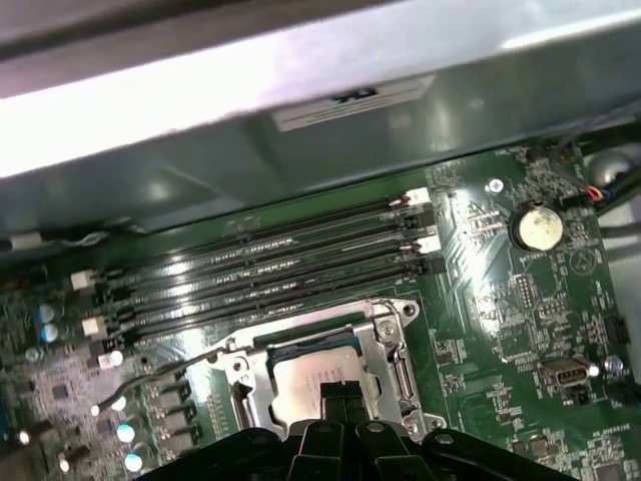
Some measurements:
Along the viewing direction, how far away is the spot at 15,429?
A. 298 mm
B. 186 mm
B
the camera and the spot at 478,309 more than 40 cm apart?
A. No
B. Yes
A
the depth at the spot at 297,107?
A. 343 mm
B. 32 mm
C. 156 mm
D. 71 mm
D
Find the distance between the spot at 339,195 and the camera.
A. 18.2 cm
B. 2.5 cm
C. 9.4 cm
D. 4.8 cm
A
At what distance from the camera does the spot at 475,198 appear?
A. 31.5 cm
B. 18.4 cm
B
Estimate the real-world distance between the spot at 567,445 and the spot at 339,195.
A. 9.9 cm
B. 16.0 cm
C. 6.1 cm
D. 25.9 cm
B
